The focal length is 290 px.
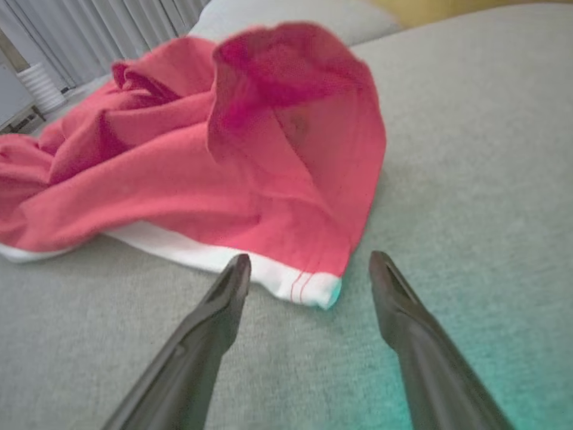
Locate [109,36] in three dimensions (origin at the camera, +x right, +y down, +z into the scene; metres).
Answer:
(-1.779, -1.792, 3.155)

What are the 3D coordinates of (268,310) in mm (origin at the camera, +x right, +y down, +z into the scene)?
(-8, 42, 126)

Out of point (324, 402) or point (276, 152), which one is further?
point (276, 152)

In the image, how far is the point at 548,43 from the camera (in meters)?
0.222

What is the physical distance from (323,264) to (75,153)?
156mm

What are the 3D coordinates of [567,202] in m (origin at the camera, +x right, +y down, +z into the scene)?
(0.122, -0.006, 0.118)

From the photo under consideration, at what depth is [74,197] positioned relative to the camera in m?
0.168

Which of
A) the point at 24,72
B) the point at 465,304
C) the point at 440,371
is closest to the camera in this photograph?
the point at 440,371

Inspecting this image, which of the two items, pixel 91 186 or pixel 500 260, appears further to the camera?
pixel 91 186

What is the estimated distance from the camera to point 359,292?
120 mm

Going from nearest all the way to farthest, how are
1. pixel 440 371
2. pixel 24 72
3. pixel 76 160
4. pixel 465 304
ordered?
pixel 440 371, pixel 465 304, pixel 76 160, pixel 24 72

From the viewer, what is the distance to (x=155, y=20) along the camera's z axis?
311.0cm

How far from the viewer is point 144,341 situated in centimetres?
13.4

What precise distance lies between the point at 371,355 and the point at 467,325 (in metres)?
0.037

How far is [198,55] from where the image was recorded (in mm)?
195

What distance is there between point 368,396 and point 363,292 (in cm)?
3.9

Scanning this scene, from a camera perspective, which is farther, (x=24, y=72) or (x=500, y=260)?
(x=24, y=72)

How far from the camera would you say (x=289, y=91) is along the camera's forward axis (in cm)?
14.4

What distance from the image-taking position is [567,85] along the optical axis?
174 mm

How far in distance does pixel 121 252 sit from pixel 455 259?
7.05 inches

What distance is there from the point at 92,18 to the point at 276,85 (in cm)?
393.8

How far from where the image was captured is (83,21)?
3.061 meters
